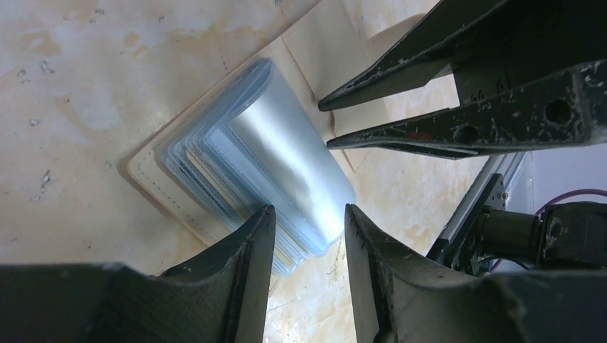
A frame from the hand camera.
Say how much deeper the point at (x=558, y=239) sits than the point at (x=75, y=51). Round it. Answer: 22 cm
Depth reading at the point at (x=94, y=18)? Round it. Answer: 11 cm
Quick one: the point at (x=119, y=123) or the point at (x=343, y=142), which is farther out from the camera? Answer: The point at (x=343, y=142)
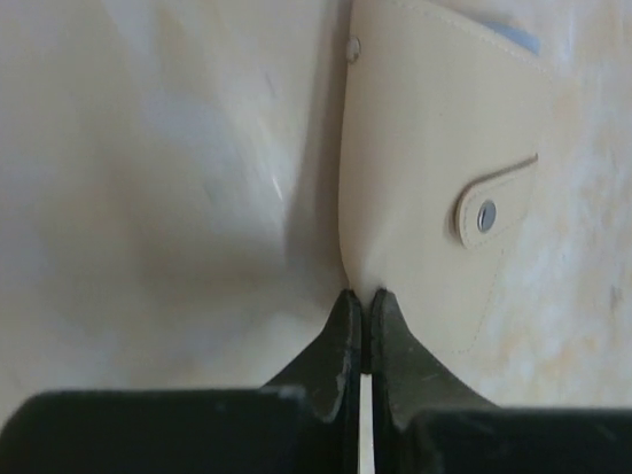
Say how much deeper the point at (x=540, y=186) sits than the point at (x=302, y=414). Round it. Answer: 16 cm
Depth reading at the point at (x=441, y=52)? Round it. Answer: 13 cm
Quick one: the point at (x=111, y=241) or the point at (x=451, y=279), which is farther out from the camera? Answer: The point at (x=451, y=279)
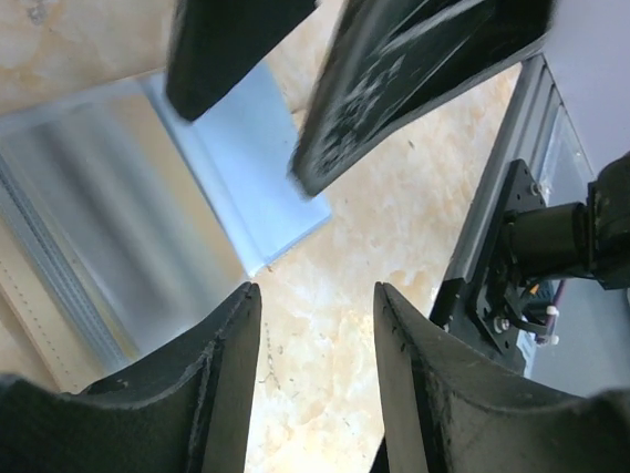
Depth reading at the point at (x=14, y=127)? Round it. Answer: 16 cm
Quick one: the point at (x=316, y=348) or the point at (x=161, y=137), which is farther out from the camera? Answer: The point at (x=316, y=348)
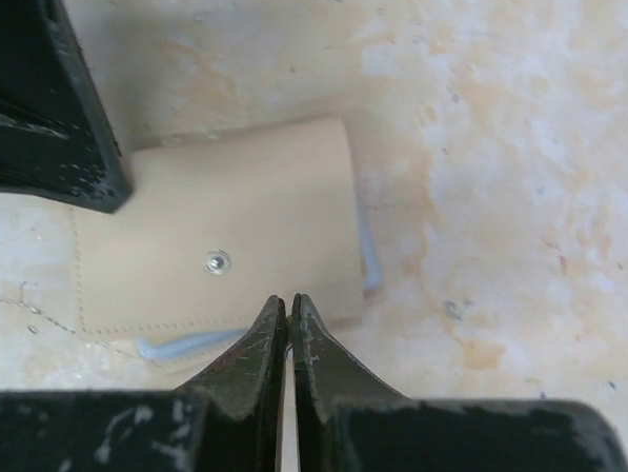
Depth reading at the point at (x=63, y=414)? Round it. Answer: 3 cm
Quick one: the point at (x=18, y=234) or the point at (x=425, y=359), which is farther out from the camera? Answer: The point at (x=425, y=359)
